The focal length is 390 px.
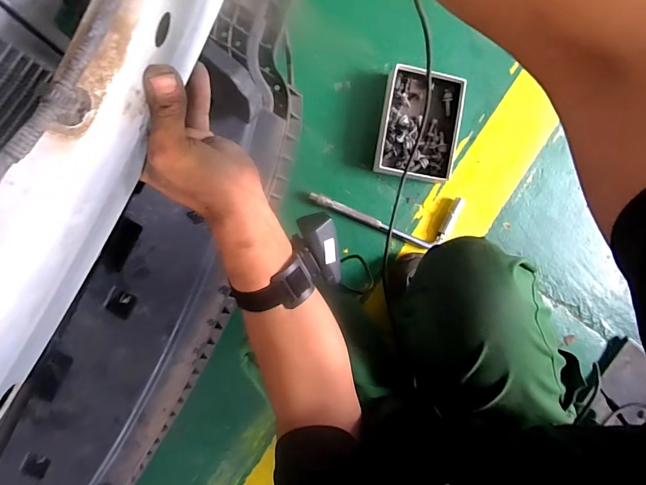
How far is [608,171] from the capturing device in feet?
0.572

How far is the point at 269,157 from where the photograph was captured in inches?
19.62

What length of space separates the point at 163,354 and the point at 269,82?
14.90 inches

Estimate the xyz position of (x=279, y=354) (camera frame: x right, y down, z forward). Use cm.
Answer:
(-3.9, 9.9, 34.5)

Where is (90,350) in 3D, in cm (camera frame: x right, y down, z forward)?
(-30.1, 13.9, 50.8)

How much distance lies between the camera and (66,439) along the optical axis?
1.732 feet

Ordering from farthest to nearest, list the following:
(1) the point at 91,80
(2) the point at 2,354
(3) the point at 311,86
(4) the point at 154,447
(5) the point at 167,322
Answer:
(3) the point at 311,86, (4) the point at 154,447, (5) the point at 167,322, (2) the point at 2,354, (1) the point at 91,80

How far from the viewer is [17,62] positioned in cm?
24.4

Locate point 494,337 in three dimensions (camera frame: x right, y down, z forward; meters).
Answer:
(0.157, 0.087, 0.359)

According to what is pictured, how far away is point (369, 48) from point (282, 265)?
0.591 m

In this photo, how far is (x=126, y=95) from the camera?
0.721ft

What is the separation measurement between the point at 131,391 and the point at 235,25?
0.488 metres

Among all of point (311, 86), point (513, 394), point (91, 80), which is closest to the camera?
point (91, 80)

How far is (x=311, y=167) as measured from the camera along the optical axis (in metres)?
0.743

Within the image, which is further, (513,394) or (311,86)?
(311,86)

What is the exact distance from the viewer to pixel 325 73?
0.738 m

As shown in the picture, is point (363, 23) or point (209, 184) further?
point (363, 23)

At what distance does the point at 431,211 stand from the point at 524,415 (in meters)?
0.429

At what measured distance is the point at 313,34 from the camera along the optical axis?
0.715 meters

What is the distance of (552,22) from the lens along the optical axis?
0.166m

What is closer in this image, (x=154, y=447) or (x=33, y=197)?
(x=33, y=197)

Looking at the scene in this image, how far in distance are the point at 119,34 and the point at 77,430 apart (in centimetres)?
53.2

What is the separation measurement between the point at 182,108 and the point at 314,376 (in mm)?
246
